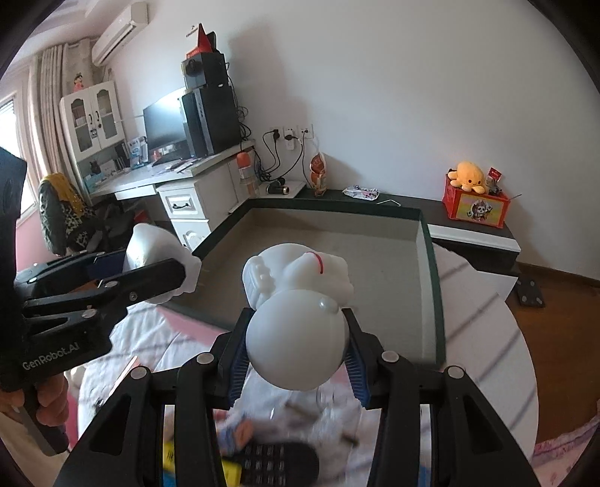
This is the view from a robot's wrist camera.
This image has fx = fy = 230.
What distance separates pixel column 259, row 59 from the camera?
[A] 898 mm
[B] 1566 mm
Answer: [A]
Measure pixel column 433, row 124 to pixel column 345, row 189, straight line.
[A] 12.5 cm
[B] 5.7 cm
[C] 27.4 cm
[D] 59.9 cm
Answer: [D]
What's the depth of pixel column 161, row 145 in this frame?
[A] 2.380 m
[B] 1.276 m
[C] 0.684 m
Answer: [B]
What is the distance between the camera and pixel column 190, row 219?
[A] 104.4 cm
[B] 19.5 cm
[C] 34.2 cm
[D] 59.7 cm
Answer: [A]
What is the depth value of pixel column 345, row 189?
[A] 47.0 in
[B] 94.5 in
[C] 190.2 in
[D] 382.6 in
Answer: [A]
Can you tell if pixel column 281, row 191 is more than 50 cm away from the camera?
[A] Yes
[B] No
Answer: [A]
